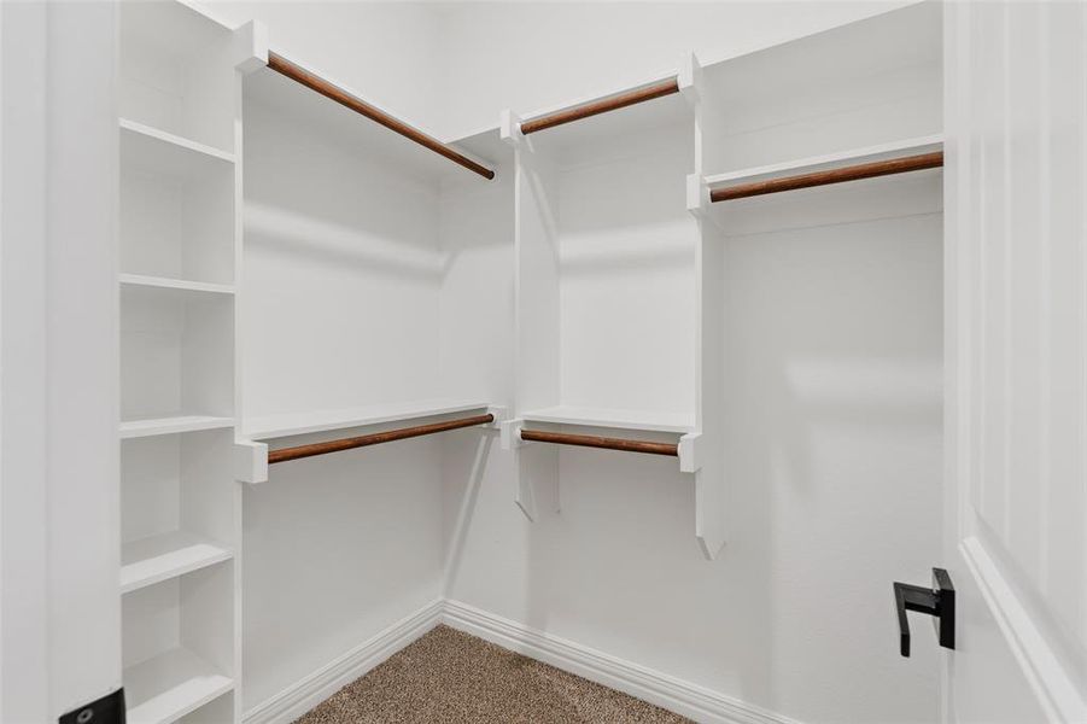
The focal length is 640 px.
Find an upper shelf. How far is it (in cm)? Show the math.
Pixel: (349, 121)
Endpoints: (250, 75), (491, 176)
Apparent span = √((491 − 250)² + (176 − 75)²) = 261 px
True span ≈ 82.2 cm
Depth = focal length × true span / apparent span = 640 × 82.2 / 261 = 201.6 cm
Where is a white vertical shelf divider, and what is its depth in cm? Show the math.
Pixel: (708, 344)
Endpoints: (694, 58), (712, 558)
Apparent span = √((712 − 694)² + (558 − 58)²) = 500 px
True span ≈ 145.5 cm
Depth = focal length × true span / apparent span = 640 × 145.5 / 500 = 186.2 cm
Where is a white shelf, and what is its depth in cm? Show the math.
Pixel: (351, 416)
Endpoints: (243, 428), (486, 404)
Apparent span = √((486 − 243)² + (428 − 404)²) = 244 px
True span ≈ 73.9 cm
Depth = focal length × true span / apparent span = 640 × 73.9 / 244 = 193.8 cm
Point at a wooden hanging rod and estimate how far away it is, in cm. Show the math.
Pixel: (833, 175)
Endpoints: (709, 197), (941, 158)
Apparent span = √((941 − 709)² + (197 − 158)²) = 235 px
True span ≈ 58.4 cm
Depth = focal length × true span / apparent span = 640 × 58.4 / 235 = 159.0 cm
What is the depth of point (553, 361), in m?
2.27
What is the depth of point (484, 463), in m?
2.52
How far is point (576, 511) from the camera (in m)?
2.30
